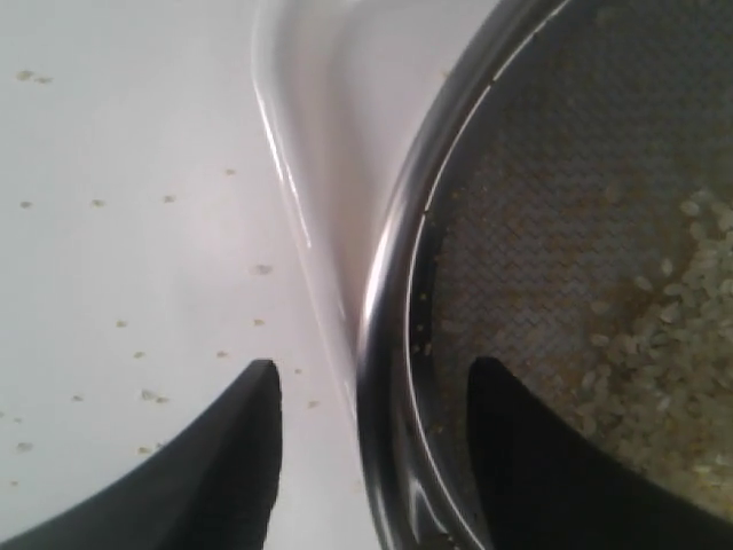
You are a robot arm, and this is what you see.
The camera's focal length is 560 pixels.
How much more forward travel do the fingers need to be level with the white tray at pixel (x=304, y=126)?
Counting only the direction the gripper points, the white tray at pixel (x=304, y=126) is ahead of the jaw tips by 4.7 centimetres.
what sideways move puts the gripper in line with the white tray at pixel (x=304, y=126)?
The left/right displacement of the white tray at pixel (x=304, y=126) relative to the tool tip is 1.7 centimetres to the left.
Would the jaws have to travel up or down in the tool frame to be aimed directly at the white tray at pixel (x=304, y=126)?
In the tool frame, the vertical direction toward the white tray at pixel (x=304, y=126) is up.
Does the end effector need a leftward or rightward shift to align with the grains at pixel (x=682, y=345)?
With respect to the fingers, the grains at pixel (x=682, y=345) is located on the right.
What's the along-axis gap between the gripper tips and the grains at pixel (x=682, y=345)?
The remaining forward travel before the fingers are even with the grains at pixel (x=682, y=345) is 2.0 centimetres.
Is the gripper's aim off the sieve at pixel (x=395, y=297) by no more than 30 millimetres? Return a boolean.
True
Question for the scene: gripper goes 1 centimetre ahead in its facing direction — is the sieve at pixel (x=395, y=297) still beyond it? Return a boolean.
True
